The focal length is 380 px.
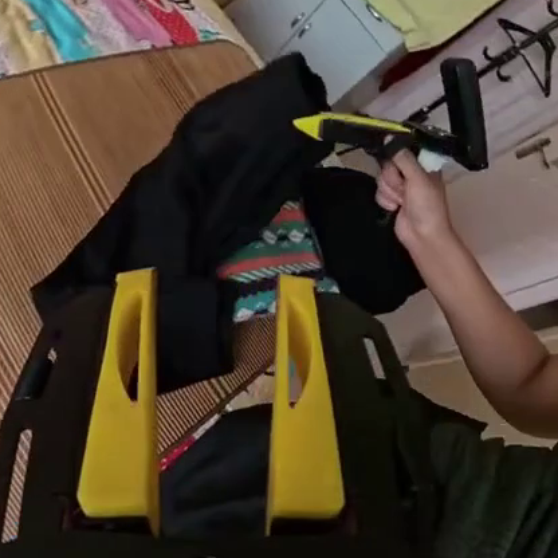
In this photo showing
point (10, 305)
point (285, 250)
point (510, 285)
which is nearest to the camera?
point (10, 305)

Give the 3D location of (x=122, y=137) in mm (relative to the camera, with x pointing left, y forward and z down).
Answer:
(290, 646, -271)

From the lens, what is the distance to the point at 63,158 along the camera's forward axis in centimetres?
56.6

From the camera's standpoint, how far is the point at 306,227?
740 millimetres

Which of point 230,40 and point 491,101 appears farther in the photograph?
point 491,101

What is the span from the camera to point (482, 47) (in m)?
1.40

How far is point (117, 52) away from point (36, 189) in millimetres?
403

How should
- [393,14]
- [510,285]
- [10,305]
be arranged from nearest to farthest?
[10,305], [393,14], [510,285]

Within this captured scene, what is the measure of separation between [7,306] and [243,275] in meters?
0.37

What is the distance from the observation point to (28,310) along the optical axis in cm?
46.9

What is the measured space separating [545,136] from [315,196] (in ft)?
4.58

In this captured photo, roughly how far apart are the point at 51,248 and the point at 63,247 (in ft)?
0.06

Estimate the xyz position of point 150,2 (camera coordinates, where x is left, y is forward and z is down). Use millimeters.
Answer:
(313, 807, -742)

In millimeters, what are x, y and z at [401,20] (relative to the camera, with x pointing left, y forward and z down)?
(-544, 1330, -1056)

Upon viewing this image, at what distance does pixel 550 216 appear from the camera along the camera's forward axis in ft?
5.15

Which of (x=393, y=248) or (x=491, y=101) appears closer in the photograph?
(x=393, y=248)

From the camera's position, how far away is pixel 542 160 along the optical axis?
148.0 cm

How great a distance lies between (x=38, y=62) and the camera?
1.910ft

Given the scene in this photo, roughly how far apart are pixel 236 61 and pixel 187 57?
5.89 inches

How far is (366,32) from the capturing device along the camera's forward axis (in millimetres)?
1447

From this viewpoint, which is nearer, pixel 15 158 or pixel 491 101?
pixel 15 158

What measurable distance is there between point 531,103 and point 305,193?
143.2cm

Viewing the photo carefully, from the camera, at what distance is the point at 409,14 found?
4.320 ft
